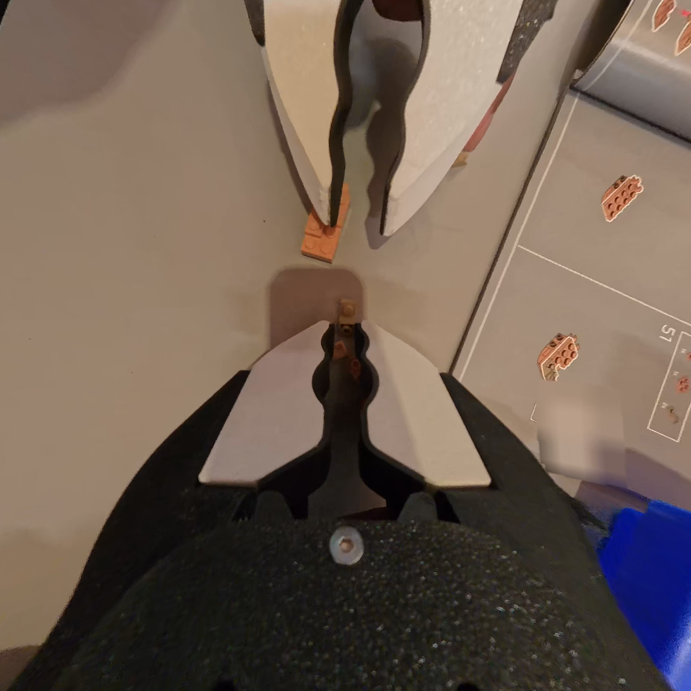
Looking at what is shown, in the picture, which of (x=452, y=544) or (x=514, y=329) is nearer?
(x=452, y=544)

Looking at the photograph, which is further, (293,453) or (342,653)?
(293,453)

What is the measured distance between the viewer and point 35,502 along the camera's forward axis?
0.135 metres

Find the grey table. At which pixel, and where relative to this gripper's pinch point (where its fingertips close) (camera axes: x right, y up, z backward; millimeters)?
(131, 261), offset (-107, 32, -1)

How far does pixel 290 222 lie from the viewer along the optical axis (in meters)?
0.150

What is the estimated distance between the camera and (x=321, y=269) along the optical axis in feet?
0.489

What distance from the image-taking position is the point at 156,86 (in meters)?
0.150

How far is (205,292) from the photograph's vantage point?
0.146m

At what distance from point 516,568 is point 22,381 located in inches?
8.07

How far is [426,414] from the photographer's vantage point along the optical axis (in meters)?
0.080

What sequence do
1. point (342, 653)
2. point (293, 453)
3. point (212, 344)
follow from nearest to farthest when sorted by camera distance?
point (342, 653) → point (293, 453) → point (212, 344)

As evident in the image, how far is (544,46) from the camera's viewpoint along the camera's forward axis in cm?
16.1

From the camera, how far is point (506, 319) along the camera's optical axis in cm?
14.9

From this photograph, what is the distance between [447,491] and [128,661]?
5.7cm

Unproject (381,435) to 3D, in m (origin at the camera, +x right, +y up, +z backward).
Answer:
(0.009, -0.023, -0.074)

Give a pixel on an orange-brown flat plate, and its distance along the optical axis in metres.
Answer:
[323,235], 0.141 metres

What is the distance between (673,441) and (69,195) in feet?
1.085

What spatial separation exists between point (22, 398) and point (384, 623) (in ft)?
0.613

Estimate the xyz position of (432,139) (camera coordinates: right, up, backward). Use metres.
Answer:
(0.028, 0.065, -0.092)
